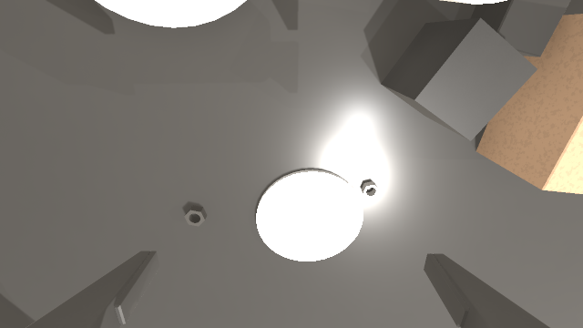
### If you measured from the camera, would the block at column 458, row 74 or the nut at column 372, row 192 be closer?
block

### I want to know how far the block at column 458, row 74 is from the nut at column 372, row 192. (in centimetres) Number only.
12.7

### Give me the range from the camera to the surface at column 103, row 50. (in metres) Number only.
0.205

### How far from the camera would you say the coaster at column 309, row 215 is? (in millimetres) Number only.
265

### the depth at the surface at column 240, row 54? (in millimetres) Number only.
209

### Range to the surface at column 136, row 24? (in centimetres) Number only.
19.9

